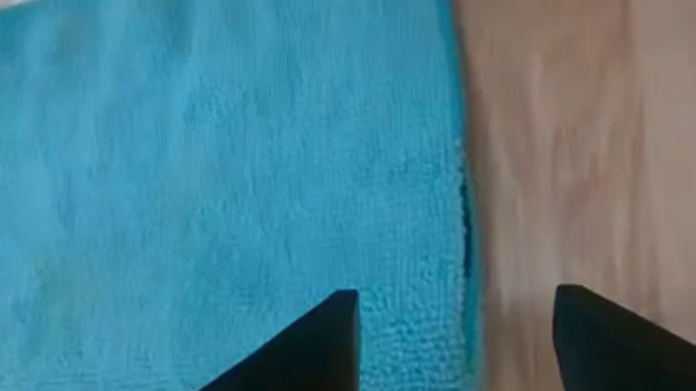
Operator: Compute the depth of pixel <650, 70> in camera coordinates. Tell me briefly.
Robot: Pixel <650, 70> lies at roughly 13.1 cm from the camera.
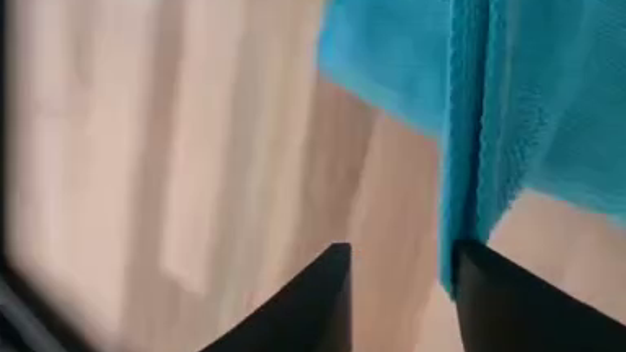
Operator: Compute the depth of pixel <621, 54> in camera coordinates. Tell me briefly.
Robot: Pixel <621, 54> lies at roughly 14.4 cm from the camera.
